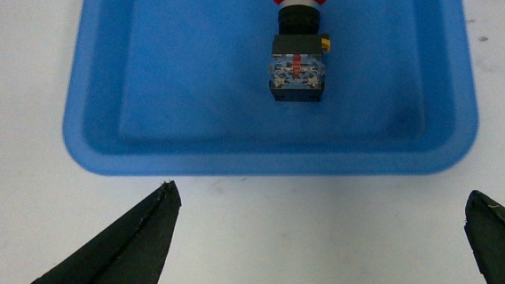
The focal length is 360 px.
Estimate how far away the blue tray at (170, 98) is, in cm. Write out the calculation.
Real size ≈ 26.2 cm
Edges: (78, 34), (465, 34)
Apparent size = 465 - 78 = 387 px
Distance = focal length × real size / apparent size = 360 × 26.2 / 387 = 24.4 cm
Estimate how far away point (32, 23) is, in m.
0.295
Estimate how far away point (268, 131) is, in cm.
25.1
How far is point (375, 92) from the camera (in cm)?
25.2
